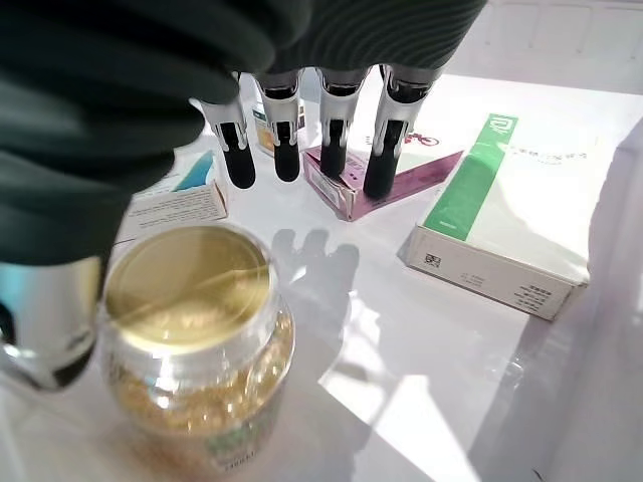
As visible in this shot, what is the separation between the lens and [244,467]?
0.465 feet

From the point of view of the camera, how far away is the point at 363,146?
0.919ft

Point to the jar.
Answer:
(196, 341)

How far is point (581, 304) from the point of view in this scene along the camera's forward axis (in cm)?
18.1

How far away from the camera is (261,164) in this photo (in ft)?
0.923

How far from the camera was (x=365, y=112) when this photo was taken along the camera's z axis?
1.103ft
